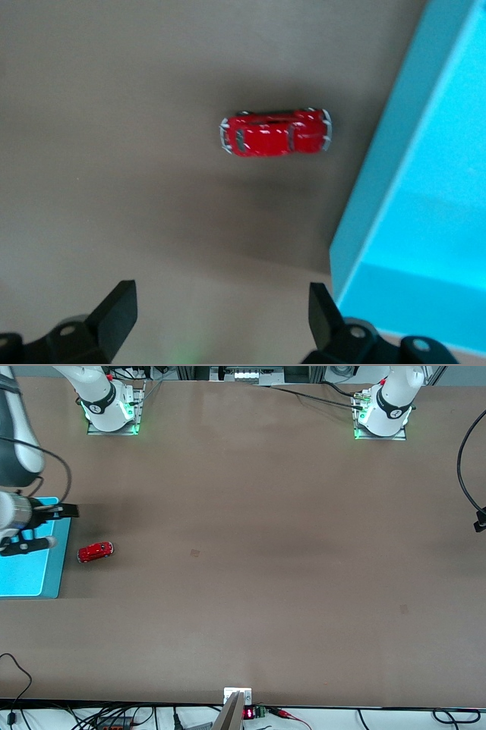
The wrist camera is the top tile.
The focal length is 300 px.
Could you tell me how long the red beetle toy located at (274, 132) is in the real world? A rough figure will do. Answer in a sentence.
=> The maximum extent of the red beetle toy located at (274, 132) is roughly 0.12 m.
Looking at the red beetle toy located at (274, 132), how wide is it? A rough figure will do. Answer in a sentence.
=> The breadth of the red beetle toy located at (274, 132) is about 0.05 m.
